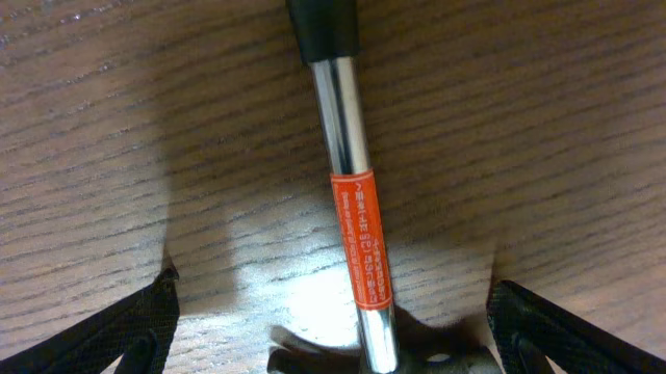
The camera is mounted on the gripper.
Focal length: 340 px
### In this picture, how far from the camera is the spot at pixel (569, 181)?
About 3.4 inches from the camera.

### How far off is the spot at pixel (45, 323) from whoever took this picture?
Roughly 4.0 inches from the viewpoint.

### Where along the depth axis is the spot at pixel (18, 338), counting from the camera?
It's roughly 4.1 inches from the lens.

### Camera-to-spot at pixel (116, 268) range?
Close to 3.7 inches.

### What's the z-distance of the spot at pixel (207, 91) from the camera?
Roughly 3.1 inches from the viewpoint.

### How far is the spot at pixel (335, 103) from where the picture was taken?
2.9 inches.

